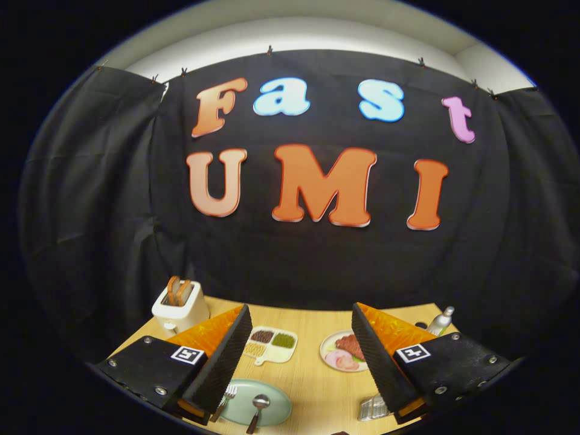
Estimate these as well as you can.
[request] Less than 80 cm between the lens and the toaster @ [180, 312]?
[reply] Yes.
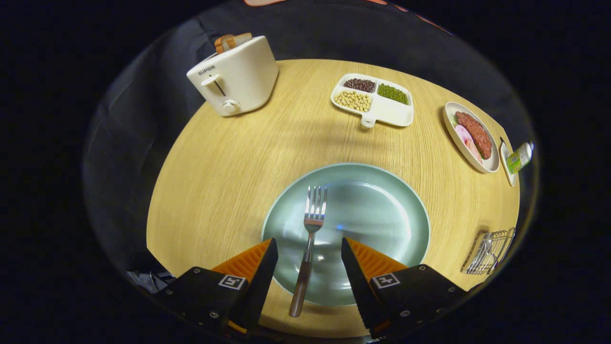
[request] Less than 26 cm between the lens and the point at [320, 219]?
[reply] Yes.
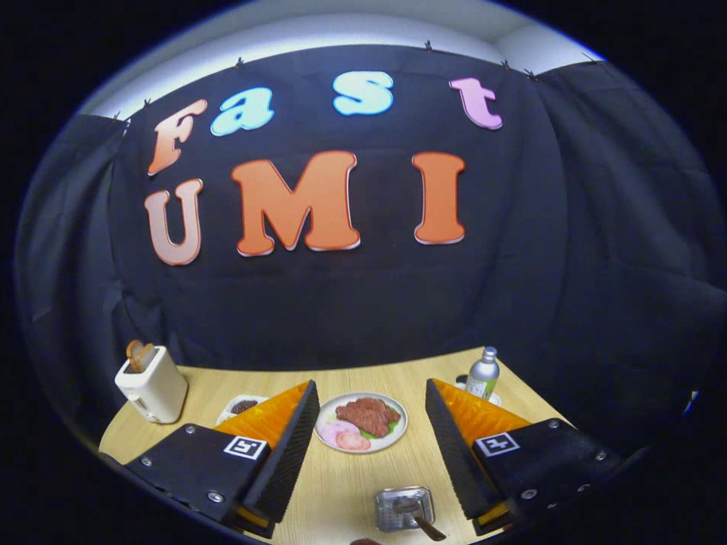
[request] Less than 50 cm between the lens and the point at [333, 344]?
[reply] No.
